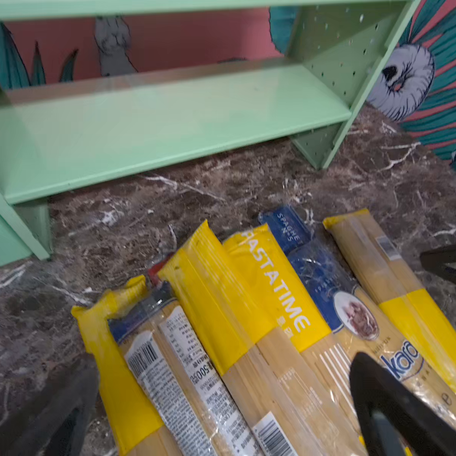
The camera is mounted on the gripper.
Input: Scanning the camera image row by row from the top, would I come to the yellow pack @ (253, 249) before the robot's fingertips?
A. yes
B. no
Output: A
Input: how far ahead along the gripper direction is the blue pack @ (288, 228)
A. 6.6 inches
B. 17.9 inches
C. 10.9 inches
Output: C
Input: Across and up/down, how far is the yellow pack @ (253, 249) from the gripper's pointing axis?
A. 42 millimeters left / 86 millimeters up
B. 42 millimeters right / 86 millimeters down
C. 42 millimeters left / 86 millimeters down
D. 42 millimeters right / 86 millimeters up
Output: B
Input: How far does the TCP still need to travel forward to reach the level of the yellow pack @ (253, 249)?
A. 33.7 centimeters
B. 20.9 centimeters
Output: B
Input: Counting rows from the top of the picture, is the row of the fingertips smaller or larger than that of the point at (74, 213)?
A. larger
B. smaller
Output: A
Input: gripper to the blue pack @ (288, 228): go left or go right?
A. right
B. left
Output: A
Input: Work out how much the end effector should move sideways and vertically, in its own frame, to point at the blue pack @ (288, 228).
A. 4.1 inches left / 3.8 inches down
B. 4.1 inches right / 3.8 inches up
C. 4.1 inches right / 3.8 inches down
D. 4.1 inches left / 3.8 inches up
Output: C
